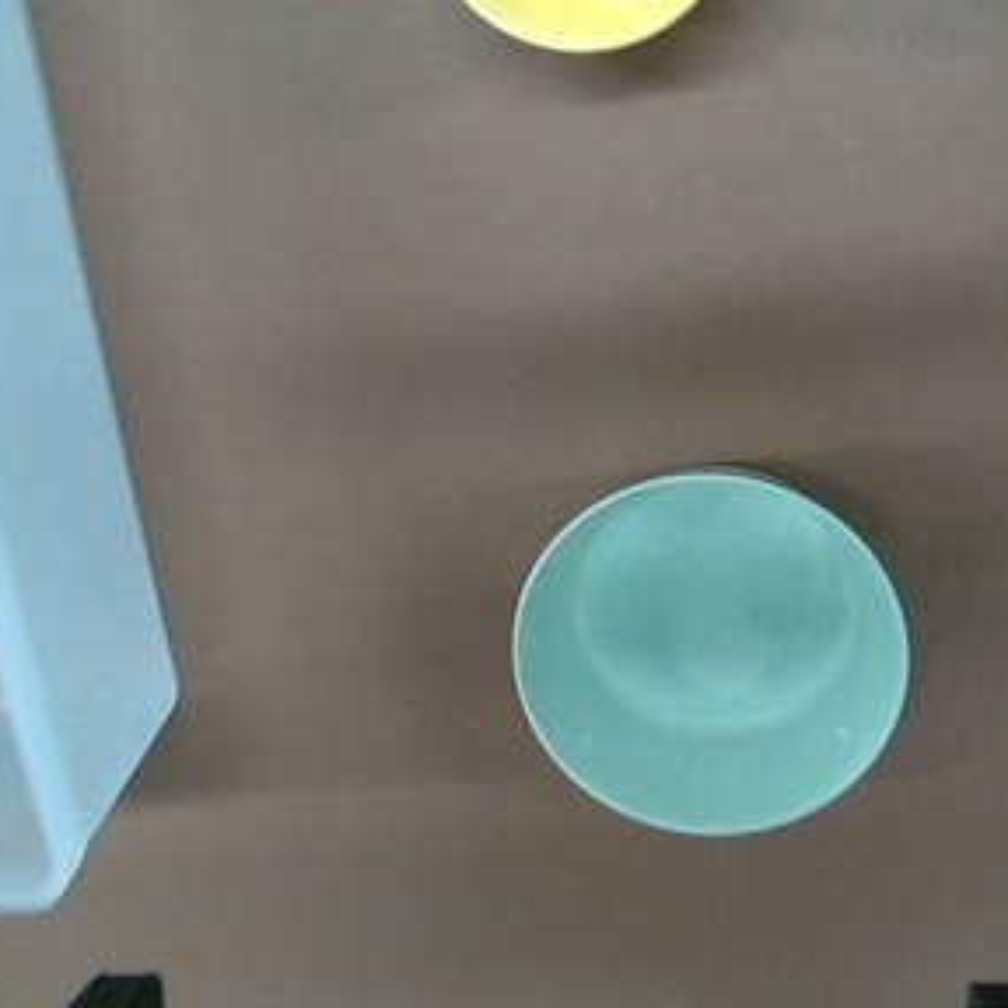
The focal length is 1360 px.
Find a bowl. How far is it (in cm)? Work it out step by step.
Pixel: (708, 649)
Edges: (512, 652), (908, 652)
Size in the image = 908 − 512 = 396 px
Actual size ≈ 12.6 cm
Depth = focal length × actual size ÷ size in the image = 1360 × 12.6 ÷ 396 = 43.3 cm
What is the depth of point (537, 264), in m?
0.42
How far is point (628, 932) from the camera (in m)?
0.50
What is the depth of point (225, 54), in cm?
41.0
